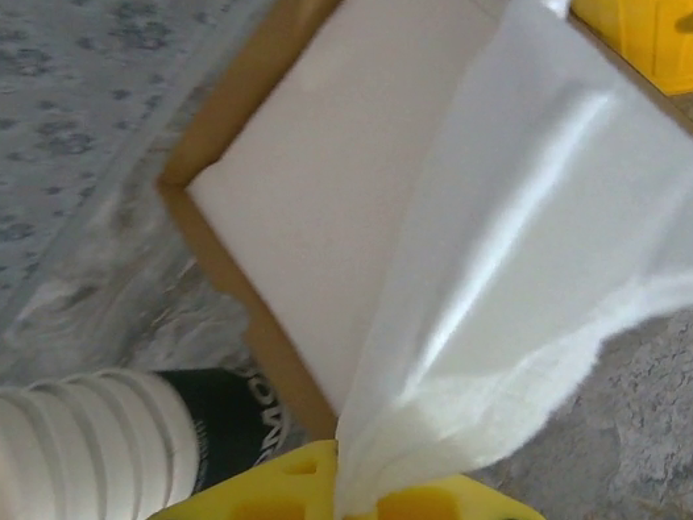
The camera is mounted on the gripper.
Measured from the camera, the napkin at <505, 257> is 6.4 centimetres away.
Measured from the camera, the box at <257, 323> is 29.8 centimetres away.
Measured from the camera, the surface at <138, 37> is 38.3 centimetres away.
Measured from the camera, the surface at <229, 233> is 33.0 centimetres away.
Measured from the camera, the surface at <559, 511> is 25.3 centimetres away.
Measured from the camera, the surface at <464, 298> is 6.3 centimetres away.
